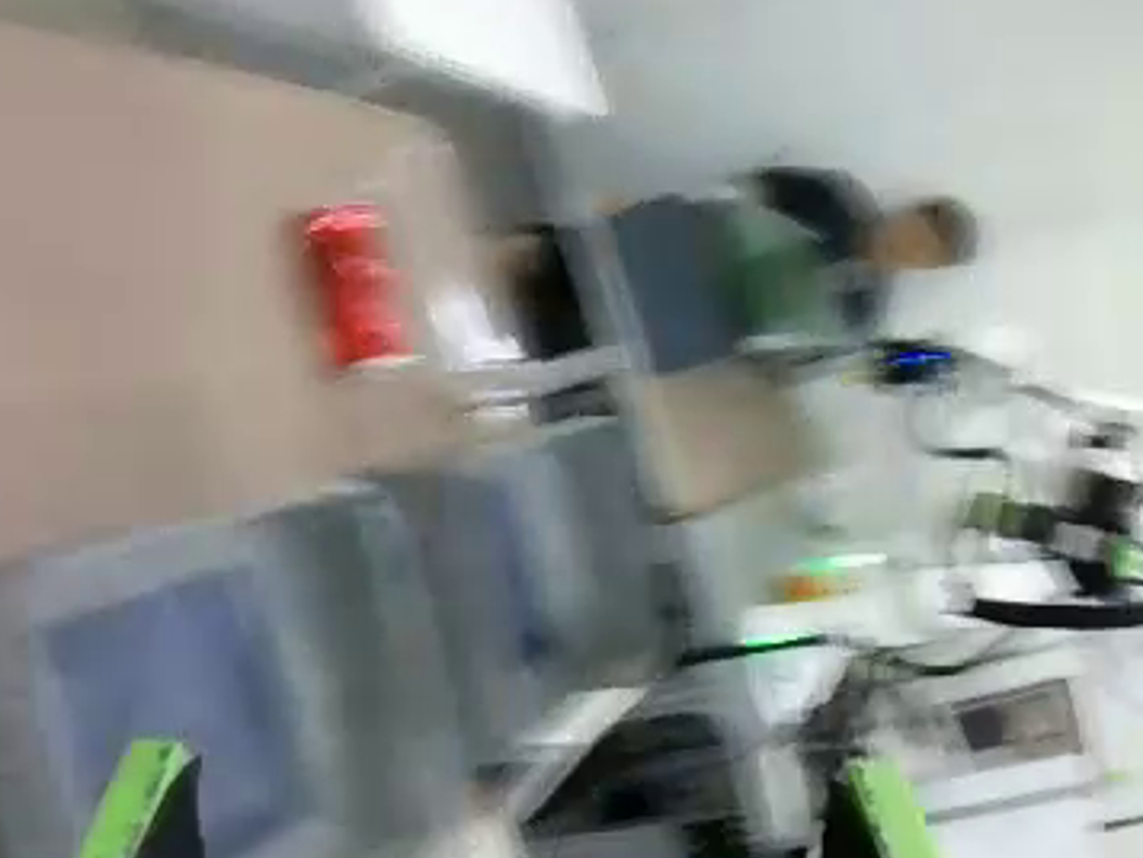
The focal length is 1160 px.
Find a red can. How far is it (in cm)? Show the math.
Pixel: (344, 235)
Opposite edges: (339, 205), (374, 365)
Size in the image = sqrt((374 - 339)^2 + (365 - 205)^2) = 164 px
Physical size: about 12.5 cm
Distance from the camera = focal length * physical size / size in the image = 1160 * 12.5 / 164 = 88.4 cm
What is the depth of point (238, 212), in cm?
80.3
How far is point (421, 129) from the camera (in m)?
1.086
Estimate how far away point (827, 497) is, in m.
2.831
